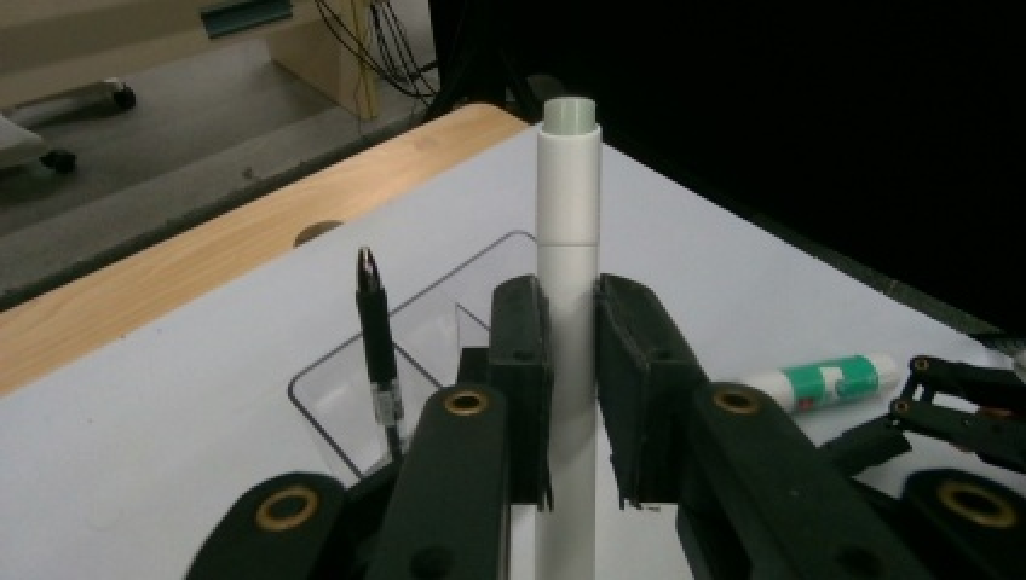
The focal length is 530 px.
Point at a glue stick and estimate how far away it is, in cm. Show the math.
Location: (836, 380)
Edge pixels: (816, 364), (824, 404)
Apparent size = √((824 - 816)² + (404 - 364)²) = 41 px
Real size ≈ 2.3 cm
Depth = focal length × real size / apparent size = 530 × 2.3 / 41 = 29.7 cm
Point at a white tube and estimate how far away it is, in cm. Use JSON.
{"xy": [572, 131], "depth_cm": 9.0}
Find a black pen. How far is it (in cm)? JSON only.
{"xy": [371, 298], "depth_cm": 19.8}
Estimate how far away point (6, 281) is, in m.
1.129
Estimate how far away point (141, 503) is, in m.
0.258
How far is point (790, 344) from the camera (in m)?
0.345
